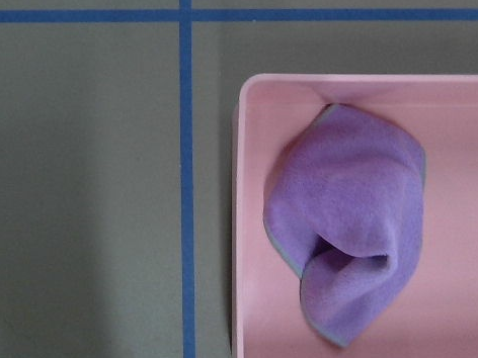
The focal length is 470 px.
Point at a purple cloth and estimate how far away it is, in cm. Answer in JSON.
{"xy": [344, 206], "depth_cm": 32.0}
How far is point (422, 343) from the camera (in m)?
0.397
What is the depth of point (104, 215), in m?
0.386
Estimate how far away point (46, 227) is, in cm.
38.3
